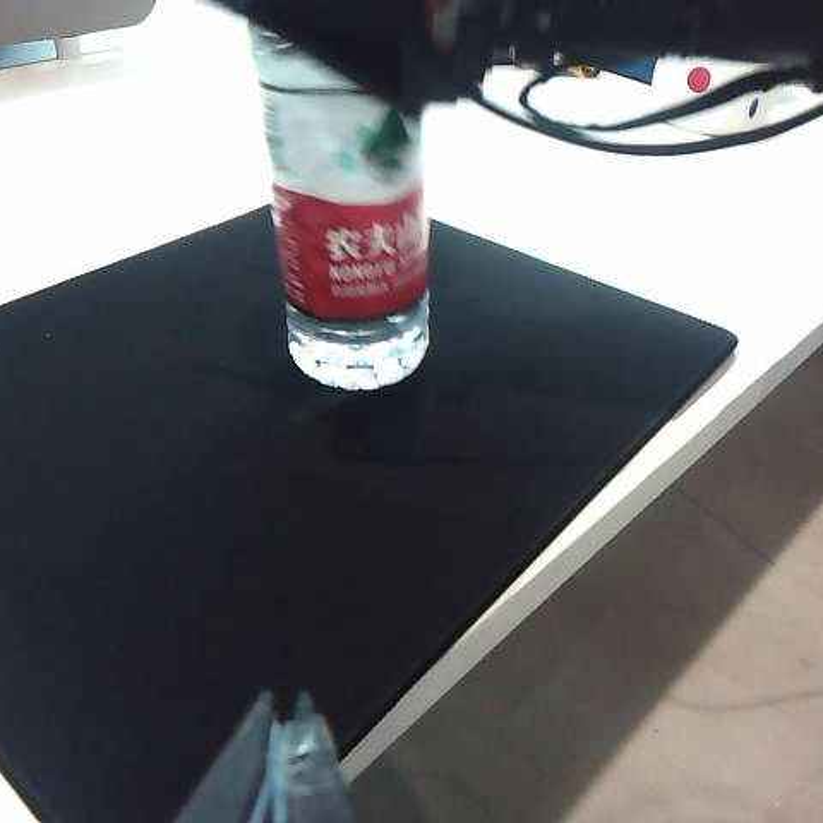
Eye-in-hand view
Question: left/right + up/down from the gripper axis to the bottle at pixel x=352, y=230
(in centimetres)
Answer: 0.5 cm to the right; 0.0 cm up.

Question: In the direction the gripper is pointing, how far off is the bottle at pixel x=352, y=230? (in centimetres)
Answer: 21.5 cm.

